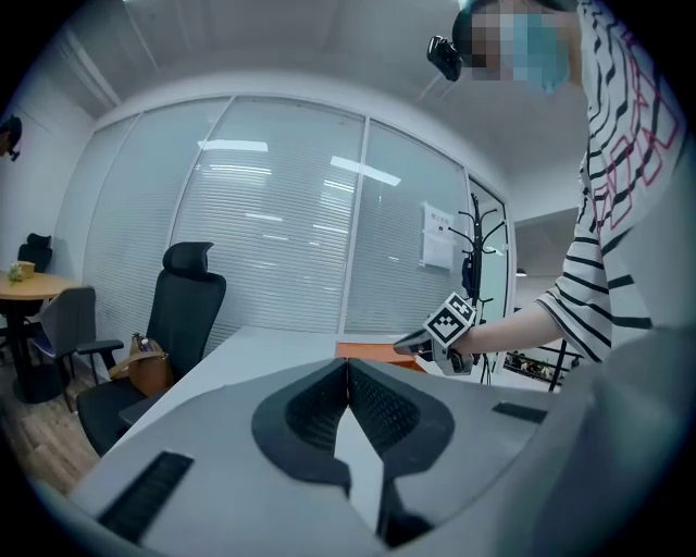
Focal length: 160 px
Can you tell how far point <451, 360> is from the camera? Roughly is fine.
The camera is 29 centimetres from point <451, 360>.
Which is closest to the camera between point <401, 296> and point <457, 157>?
Point <401, 296> sits closer.
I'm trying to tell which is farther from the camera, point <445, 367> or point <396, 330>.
That would be point <396, 330>.
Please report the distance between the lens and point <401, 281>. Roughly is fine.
I'd say 108 centimetres.
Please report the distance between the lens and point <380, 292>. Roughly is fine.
103 centimetres.
